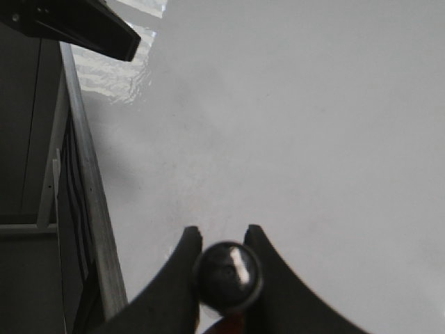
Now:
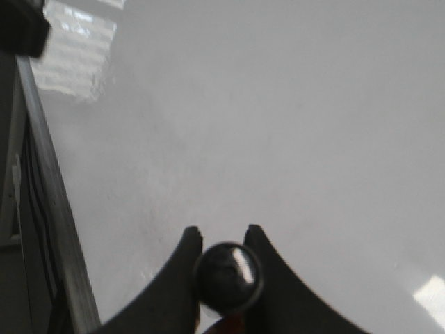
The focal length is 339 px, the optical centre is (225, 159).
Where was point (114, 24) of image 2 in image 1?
[153, 32]
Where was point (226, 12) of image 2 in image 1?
[256, 21]
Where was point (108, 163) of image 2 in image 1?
[140, 157]
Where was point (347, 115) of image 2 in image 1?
[366, 120]
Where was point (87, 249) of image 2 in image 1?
[118, 232]
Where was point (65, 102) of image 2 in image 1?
[104, 101]
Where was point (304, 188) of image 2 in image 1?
[320, 187]
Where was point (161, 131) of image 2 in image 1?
[189, 129]
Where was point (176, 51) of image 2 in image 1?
[208, 57]
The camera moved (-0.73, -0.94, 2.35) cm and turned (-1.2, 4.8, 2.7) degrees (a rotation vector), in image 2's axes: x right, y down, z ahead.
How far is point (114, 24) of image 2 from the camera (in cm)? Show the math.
In image 1: (153, 32)
Lens distortion: small
Corrected for the turn = (153, 32) rotated by (1.2, -4.8, -2.7) degrees = (116, 25)
Disparity in x = 116 − 114 = 2 px, too small to triangulate
Depth by eye ≈ 55.0 cm
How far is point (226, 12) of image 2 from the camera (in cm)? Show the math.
In image 1: (256, 21)
Lens distortion: small
Corrected for the turn = (256, 21) rotated by (1.2, -4.8, -2.7) degrees = (221, 12)
Disparity in x = 221 − 226 = -5 px, too small to triangulate
Depth by eye ≈ 47.6 cm
